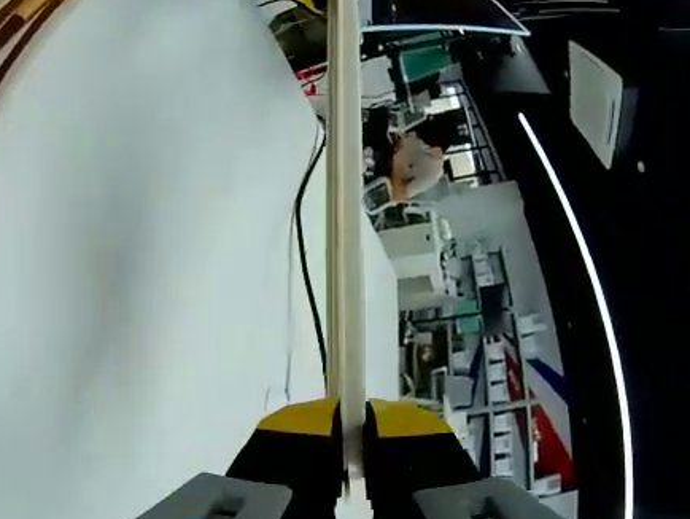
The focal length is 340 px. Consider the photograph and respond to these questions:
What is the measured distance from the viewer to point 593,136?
7.442 ft

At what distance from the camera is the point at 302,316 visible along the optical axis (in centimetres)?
40.0

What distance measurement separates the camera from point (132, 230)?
186 mm

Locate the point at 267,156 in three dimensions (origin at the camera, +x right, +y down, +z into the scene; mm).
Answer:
(-90, -118, 369)

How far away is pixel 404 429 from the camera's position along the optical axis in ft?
0.27

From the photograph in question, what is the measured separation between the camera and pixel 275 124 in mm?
396

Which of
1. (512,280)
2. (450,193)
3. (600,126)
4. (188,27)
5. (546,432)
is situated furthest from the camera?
(450,193)

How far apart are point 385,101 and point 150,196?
192.6 cm

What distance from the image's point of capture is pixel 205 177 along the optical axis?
26.3cm

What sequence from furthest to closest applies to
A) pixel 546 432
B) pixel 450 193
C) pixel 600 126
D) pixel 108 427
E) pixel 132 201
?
pixel 450 193 > pixel 546 432 > pixel 600 126 > pixel 132 201 > pixel 108 427

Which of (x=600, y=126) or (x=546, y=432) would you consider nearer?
(x=600, y=126)

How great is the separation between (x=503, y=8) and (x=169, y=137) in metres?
0.54

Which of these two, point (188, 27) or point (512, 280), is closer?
point (188, 27)

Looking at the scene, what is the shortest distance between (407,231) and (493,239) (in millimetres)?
2332

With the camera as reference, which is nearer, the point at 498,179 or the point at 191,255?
the point at 191,255

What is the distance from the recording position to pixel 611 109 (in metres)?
1.86

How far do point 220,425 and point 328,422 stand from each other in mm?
195

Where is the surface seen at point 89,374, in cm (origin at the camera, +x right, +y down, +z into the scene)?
(-14.1, 6.5, 13.8)

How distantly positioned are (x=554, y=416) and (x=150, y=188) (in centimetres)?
503.2

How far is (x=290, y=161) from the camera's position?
0.42 metres

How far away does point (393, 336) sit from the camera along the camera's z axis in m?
0.85

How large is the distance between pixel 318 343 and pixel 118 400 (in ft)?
0.95

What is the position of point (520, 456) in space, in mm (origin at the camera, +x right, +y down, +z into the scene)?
(2322, 2675, 3483)
